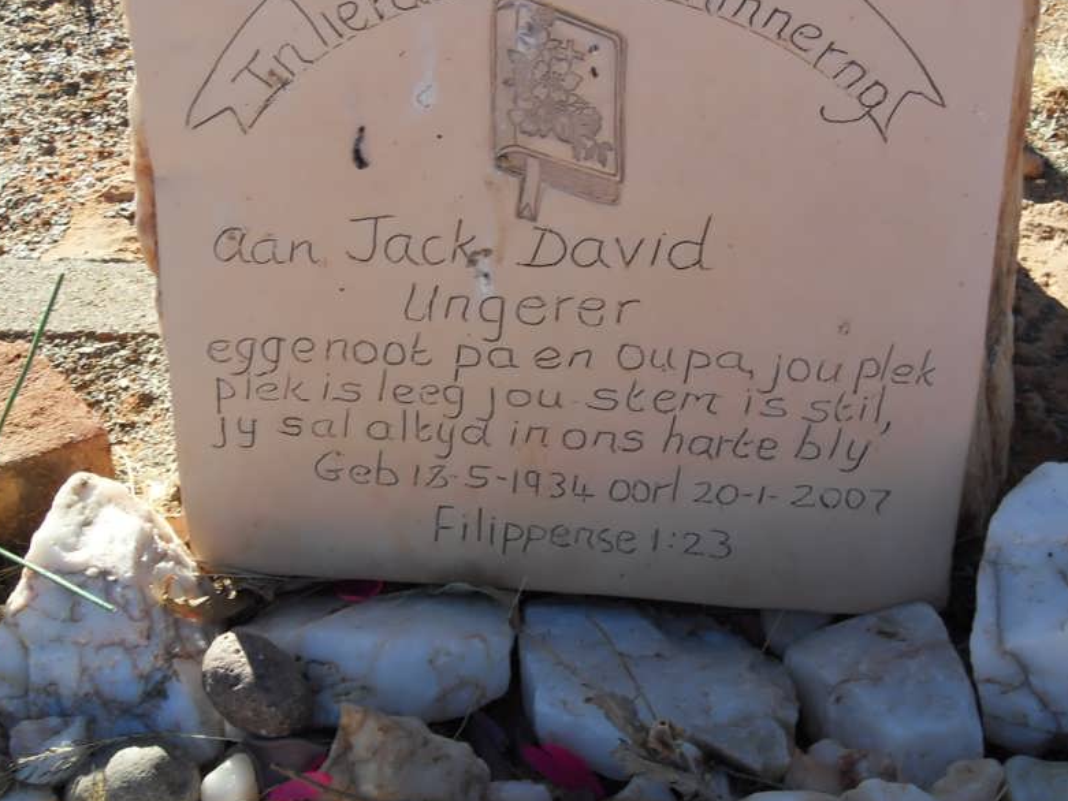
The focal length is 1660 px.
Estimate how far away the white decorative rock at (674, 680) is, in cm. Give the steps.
Edges: (522, 692), (795, 692)
Physical size ~ 17.5 cm
Size in pixels = 795 - 522 = 273 px
Distance from the camera = focal length * physical size / size in pixels = 1660 * 17.5 / 273 = 106.4 cm
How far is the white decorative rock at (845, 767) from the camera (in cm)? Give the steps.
Edges: (791, 762), (893, 776)
Physical size ~ 6.1 cm
Size in pixels = sqrt((893 - 791)**2 + (776 - 762)**2) = 103 px
Distance from the camera = focal length * physical size / size in pixels = 1660 * 6.1 / 103 = 98.3 cm
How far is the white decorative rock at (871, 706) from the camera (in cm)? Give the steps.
Edges: (866, 614), (926, 787)
Physical size ~ 11.7 cm
Size in pixels = sqrt((926 - 866)**2 + (787 - 614)**2) = 183 px
Distance from the camera = focal length * physical size / size in pixels = 1660 * 11.7 / 183 = 106.1 cm
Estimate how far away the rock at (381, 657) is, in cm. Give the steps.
Edges: (248, 627), (512, 618)
Physical size ~ 17.7 cm
Size in pixels = sqrt((512 - 248)**2 + (627 - 618)**2) = 264 px
Distance from the camera = focal length * physical size / size in pixels = 1660 * 17.7 / 264 = 111.3 cm
